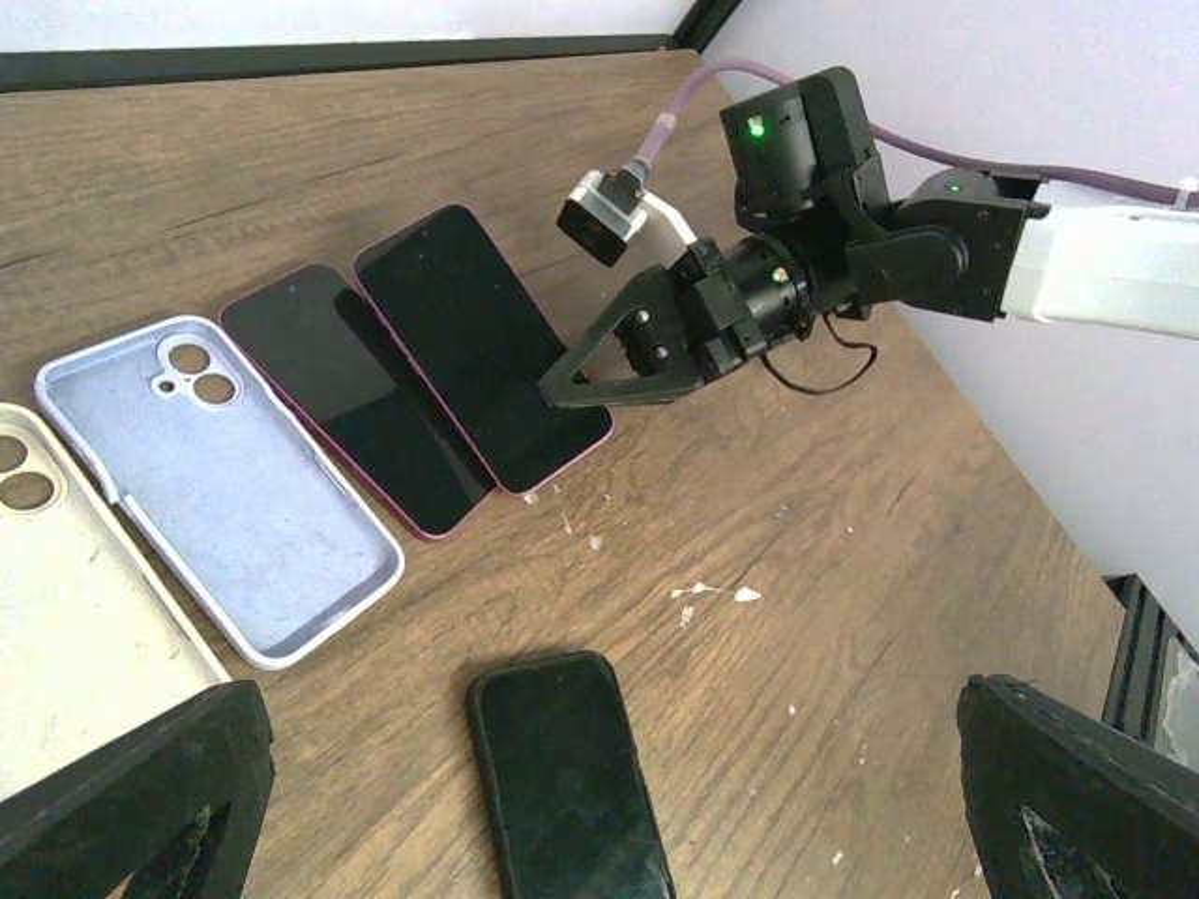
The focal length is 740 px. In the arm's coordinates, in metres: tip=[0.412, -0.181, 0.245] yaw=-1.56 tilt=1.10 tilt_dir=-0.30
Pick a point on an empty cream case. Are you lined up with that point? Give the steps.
Empty cream case: at (57, 600)
Going straight down, the gripper lands at: (279, 853)
Gap right in the image ≈ -0.093 m
Gap up in the image ≈ 0.074 m
Image right, in the arm's axes = (cos(yaw), sin(yaw)) = (cos(-1.56), sin(-1.56)) = (0.011, -1.000)
Image up, in the arm's axes = (-sin(yaw), cos(yaw)) = (1.000, 0.011)
Move = gap right × image right + gap up × image up = -0.093 × (0.011, -1.000) + 0.074 × (1.000, 0.011) = (0.073, 0.094) m
Goal = tip + move = (0.412, -0.181) + (0.073, 0.094) = (0.485, -0.087) m
Distance to move = √(0.073² + 0.094²) = 0.119 m
Lined up (within 0.02 m)? 0.119 ≥ 0.02, so no
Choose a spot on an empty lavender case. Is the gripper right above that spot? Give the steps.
Empty lavender case: at (216, 487)
Going straight down, the gripper lands at: (279, 853)
Gap right in the image ≈ -0.057 m
Gap up in the image ≈ 0.131 m
Image right, in the arm's axes = (cos(yaw), sin(yaw)) = (cos(-1.56), sin(-1.56)) = (0.011, -1.000)
Image up, in the arm's axes = (-sin(yaw), cos(yaw)) = (1.000, 0.011)
Move = gap right × image right + gap up × image up = -0.057 × (0.011, -1.000) + 0.131 × (1.000, 0.011) = (0.130, 0.058) m
Goal = tip + move = (0.412, -0.181) + (0.130, 0.058) = (0.542, -0.123) m
Distance to move = √(0.130² + 0.058²) = 0.142 m
Lined up (within 0.02 m)? 0.142 ≥ 0.02, so no
